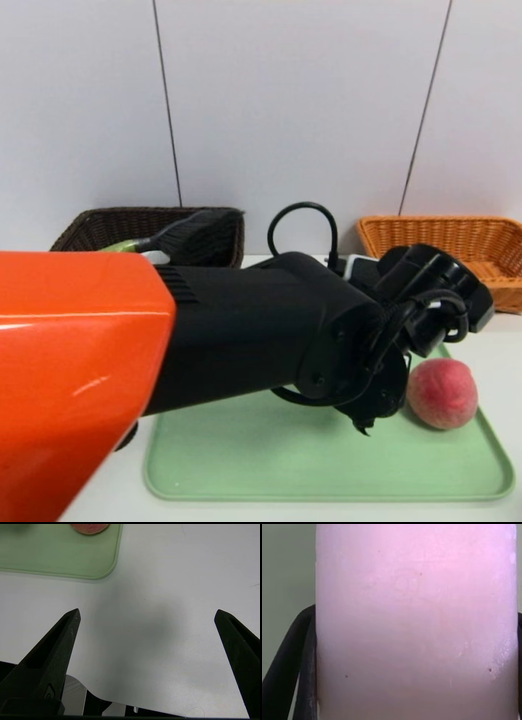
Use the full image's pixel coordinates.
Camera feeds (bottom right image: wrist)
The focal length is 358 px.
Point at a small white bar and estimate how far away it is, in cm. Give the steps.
Pixel: (416, 566)
Opposite edges: (316, 633), (517, 632)
Size in pixels = √((517 − 316)² + (633 − 632)²) = 201 px
Real size ≈ 6.2 cm
Distance from the camera = focal length × real size / size in pixels = 358 × 6.2 / 201 = 11.0 cm
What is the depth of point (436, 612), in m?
0.11
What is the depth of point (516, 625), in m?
0.11
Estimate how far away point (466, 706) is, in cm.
10.8
